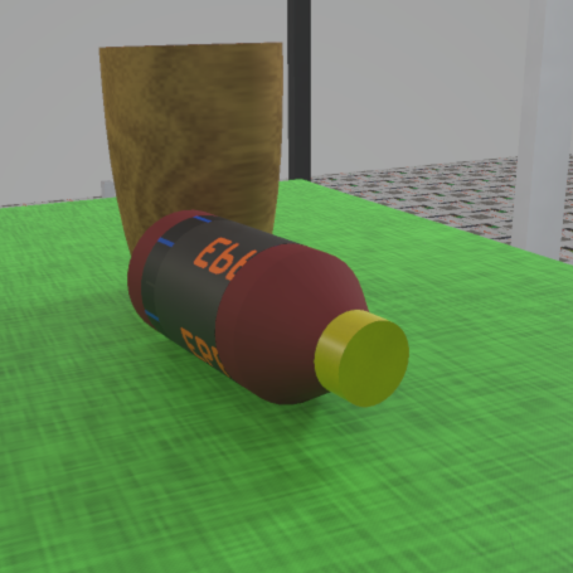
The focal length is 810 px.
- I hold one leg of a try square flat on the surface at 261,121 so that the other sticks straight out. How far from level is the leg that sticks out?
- 2°.
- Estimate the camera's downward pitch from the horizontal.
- 17°.
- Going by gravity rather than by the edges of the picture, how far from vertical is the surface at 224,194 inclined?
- 5°.
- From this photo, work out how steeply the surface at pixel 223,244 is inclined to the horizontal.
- 24°.
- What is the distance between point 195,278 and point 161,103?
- 4 inches.
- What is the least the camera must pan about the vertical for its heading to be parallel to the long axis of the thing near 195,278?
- 34°.
